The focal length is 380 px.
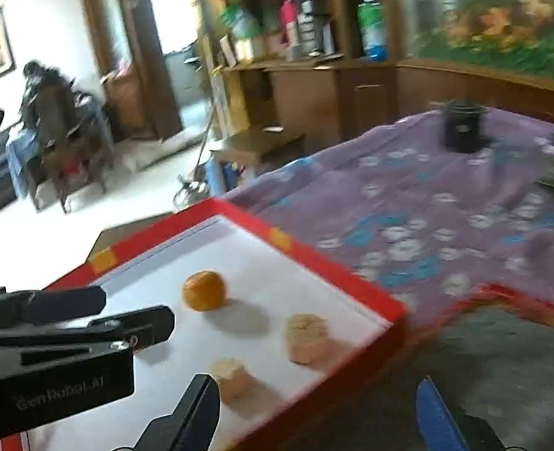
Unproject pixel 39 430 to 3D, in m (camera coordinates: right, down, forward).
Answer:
(-0.176, 0.135, 0.201)

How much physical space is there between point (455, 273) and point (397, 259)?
5.1cm

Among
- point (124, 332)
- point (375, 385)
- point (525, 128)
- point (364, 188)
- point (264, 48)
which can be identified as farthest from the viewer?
point (264, 48)

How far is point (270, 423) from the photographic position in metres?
0.16

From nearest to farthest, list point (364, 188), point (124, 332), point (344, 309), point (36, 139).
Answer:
point (124, 332) → point (344, 309) → point (364, 188) → point (36, 139)

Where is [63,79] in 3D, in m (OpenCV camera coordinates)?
(-1.655, -1.182, 2.433)

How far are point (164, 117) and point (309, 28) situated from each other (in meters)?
2.34

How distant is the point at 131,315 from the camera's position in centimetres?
15.8

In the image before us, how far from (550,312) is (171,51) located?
4.65 m

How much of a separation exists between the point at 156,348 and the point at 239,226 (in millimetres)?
159

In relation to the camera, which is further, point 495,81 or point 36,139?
point 36,139

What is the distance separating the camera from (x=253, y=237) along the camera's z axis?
1.162ft

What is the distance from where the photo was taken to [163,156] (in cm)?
325.8

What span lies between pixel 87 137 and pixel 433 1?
273.2 centimetres

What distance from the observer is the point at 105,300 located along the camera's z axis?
8.42 inches

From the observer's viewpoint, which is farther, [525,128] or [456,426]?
[525,128]

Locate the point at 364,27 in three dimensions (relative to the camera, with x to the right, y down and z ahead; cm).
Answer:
(33.1, -82.1, 135.9)

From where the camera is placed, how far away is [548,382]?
163 mm

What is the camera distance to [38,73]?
2.35m

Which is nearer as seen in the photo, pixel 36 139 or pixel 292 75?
pixel 292 75

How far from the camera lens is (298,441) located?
174 millimetres

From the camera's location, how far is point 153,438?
0.243ft

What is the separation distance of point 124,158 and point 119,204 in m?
1.08
